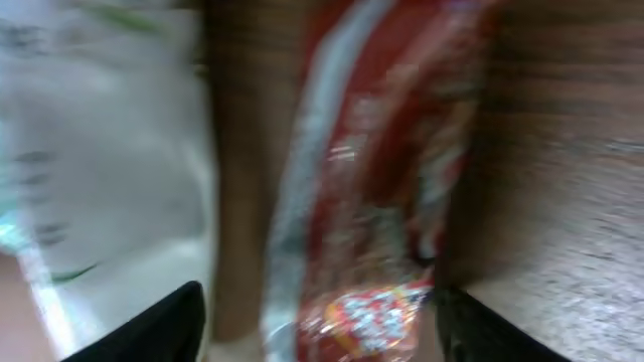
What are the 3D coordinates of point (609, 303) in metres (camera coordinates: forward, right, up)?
(0.082, 0.074, -0.031)

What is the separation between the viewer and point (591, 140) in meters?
0.071

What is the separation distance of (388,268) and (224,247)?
0.073 meters

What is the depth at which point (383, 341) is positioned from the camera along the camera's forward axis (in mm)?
103

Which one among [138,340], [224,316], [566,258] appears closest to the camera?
[138,340]

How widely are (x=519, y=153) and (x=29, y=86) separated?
0.369ft

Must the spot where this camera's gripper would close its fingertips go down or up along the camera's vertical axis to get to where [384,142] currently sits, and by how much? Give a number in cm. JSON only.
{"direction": "up", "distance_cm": 4.4}

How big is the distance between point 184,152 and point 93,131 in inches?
0.92

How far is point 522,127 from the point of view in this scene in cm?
7.6

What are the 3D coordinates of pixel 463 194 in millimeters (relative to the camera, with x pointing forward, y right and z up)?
(87, 39, -4)

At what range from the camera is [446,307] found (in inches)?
3.47

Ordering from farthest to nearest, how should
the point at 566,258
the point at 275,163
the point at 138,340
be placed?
1. the point at 275,163
2. the point at 566,258
3. the point at 138,340

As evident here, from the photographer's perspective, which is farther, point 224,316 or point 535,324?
point 224,316

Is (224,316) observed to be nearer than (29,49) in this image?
No

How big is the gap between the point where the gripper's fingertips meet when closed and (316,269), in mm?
9

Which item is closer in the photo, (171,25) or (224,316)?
(171,25)

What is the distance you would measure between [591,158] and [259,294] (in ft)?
0.399

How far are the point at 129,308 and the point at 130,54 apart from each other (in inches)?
2.99

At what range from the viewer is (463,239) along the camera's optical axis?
0.092 m

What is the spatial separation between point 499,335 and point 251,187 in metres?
0.086

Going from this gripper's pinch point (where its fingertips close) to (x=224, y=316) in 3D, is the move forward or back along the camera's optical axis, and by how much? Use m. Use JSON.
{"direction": "forward", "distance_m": 0.061}

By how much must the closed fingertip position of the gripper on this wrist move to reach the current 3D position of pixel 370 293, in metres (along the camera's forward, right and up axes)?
(0.003, 0.016, 0.001)

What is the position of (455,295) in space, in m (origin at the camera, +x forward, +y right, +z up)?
(0.084, 0.035, -0.030)

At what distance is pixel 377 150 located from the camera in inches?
3.23

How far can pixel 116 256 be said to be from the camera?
0.314ft

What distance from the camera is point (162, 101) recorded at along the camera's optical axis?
0.284ft

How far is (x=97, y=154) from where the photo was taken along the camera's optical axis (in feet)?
0.272
